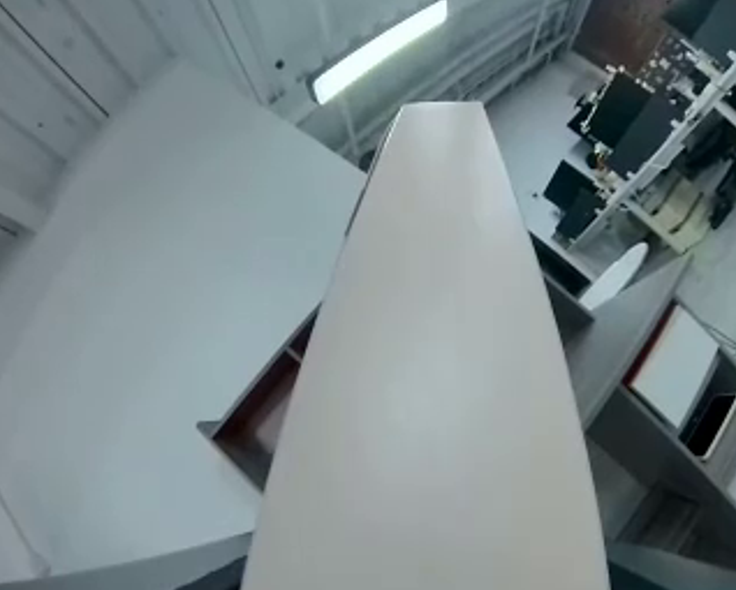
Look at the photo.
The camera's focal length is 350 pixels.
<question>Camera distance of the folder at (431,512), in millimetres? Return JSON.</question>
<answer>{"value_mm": 59}</answer>
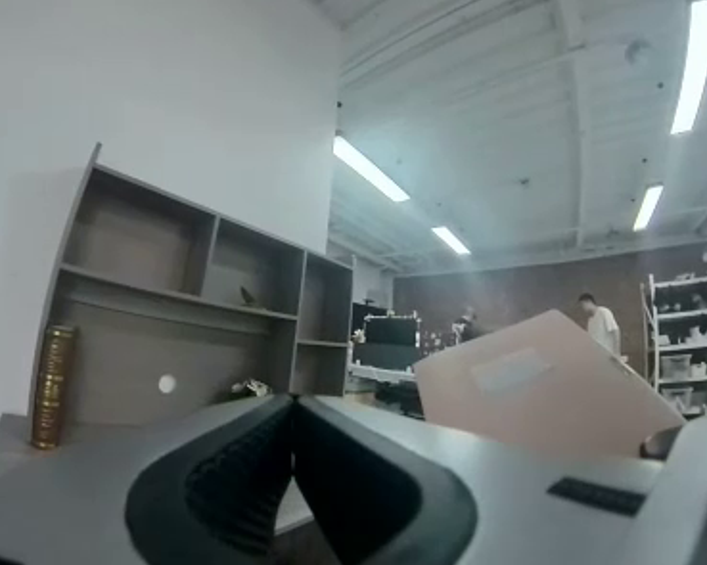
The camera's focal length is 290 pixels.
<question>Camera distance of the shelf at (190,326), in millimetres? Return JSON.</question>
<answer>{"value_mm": 683}</answer>
